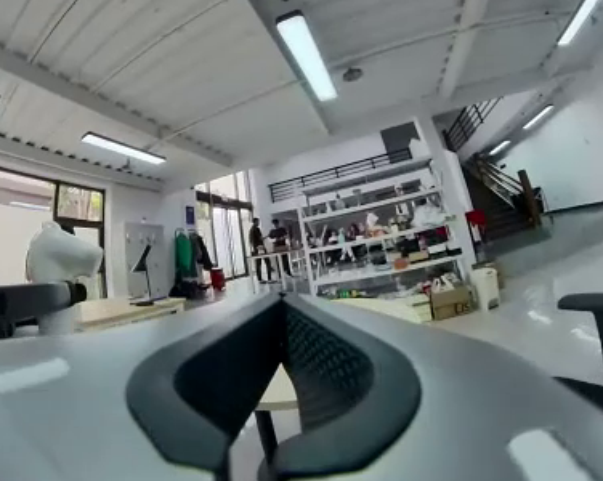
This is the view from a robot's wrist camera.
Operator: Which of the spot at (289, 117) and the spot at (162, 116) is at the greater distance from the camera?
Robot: The spot at (289, 117)
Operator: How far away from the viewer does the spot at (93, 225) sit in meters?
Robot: 3.49 metres
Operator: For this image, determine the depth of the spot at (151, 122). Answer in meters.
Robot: 2.42 metres
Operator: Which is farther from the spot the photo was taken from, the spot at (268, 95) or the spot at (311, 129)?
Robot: The spot at (311, 129)
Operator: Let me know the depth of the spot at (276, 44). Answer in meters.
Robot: 1.48 metres
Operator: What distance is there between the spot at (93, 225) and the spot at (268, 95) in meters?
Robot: 3.79 metres
